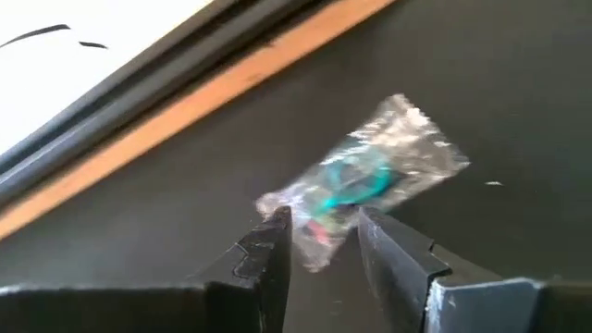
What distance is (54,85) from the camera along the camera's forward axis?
5.87 inches

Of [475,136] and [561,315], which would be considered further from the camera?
[475,136]

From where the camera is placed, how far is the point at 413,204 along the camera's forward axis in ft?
0.411

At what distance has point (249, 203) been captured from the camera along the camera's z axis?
14.2 cm

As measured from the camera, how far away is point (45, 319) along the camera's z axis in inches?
1.38

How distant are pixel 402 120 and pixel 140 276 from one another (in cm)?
15.2

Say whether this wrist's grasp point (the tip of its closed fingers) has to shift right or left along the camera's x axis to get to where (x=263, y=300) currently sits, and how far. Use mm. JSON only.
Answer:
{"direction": "left", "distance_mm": 18}

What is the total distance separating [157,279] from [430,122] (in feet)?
0.499

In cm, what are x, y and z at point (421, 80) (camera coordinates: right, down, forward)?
(4.9, -3.6, 12.3)

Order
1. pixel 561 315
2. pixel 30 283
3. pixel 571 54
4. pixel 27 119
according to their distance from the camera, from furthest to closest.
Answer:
pixel 30 283 > pixel 27 119 > pixel 571 54 > pixel 561 315

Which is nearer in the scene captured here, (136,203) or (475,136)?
(475,136)

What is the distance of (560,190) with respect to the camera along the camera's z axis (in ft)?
0.371

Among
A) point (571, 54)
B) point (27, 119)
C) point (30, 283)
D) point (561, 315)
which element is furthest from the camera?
point (30, 283)

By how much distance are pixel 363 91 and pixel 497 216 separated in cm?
7.4

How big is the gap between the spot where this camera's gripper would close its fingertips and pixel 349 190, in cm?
2.4

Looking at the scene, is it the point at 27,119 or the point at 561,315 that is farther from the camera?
the point at 27,119

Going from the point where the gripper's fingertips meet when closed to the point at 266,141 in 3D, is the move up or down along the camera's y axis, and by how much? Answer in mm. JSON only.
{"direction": "up", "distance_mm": 30}

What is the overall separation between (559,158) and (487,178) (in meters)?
0.026

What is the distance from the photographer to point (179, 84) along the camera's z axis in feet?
0.466

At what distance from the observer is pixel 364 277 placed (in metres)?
0.131

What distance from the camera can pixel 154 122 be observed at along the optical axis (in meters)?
0.149

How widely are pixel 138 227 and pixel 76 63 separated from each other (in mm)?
87

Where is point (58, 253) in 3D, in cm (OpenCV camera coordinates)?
(-13.7, 4.9, 16.7)

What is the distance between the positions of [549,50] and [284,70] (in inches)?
4.10

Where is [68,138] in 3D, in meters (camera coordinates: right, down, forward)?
(-0.116, -0.014, 0.147)

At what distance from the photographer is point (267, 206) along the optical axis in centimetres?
13.9

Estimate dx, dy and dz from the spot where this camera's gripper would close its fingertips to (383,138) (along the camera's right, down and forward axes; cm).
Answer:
(2.4, -3.0, 1.7)
